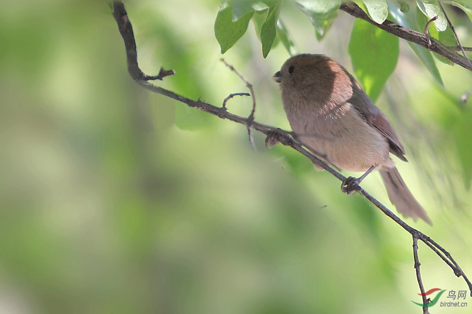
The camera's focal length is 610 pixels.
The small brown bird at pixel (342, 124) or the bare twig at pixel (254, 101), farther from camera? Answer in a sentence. Of the small brown bird at pixel (342, 124) and the bare twig at pixel (254, 101), the more distant from the viewpoint is the small brown bird.
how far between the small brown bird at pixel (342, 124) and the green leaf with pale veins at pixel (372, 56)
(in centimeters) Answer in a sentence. Measured in 3D, the distance from the small brown bird at pixel (342, 124) to the green leaf with pale veins at pixel (372, 56) is 4.5 centimeters.
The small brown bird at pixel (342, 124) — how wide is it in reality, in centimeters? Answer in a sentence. The small brown bird at pixel (342, 124) is roughly 4.4 centimeters across.
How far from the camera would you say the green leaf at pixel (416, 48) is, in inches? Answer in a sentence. From where the picture was taken, the green leaf at pixel (416, 48) is about 10.8 inches away.
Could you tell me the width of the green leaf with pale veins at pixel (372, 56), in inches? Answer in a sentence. The green leaf with pale veins at pixel (372, 56) is approximately 0.9 inches in width.
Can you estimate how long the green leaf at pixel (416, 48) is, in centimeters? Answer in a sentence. The overall length of the green leaf at pixel (416, 48) works out to 4.4 centimeters.
